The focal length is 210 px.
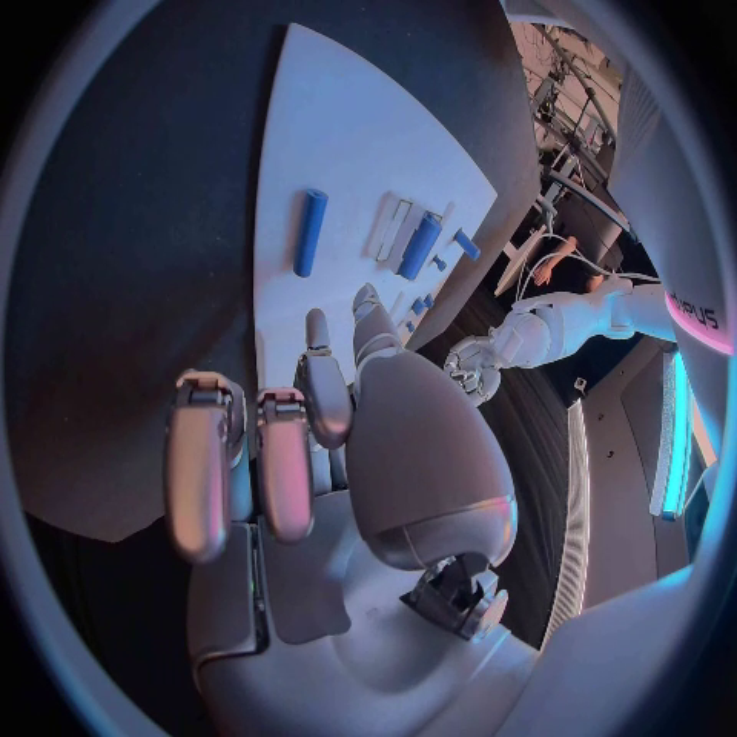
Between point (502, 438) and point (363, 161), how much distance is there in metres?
1.479

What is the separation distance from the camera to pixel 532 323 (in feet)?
1.021

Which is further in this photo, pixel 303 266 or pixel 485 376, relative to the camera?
pixel 485 376

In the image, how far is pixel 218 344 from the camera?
0.147 m

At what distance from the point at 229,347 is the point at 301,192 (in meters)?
0.118

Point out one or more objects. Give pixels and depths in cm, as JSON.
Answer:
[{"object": "rod", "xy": [310, 231], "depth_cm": 11.7}]

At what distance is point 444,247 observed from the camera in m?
0.284

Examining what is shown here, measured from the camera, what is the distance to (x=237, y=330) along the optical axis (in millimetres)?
153

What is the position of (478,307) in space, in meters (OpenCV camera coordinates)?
(1.186, -0.493, 1.888)

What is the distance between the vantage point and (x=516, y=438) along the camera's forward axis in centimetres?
123.2

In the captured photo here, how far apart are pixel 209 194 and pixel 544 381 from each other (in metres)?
2.915

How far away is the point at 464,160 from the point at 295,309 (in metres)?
0.230

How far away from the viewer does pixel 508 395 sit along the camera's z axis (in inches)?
55.39

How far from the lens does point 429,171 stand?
16.0cm

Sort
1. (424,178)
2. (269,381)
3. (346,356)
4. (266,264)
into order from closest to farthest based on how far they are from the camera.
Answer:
(266,264) → (424,178) → (269,381) → (346,356)

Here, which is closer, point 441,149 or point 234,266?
point 234,266

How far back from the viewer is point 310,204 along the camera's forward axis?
4.20 inches

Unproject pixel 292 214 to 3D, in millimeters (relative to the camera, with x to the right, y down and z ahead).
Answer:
(-46, -80, 116)
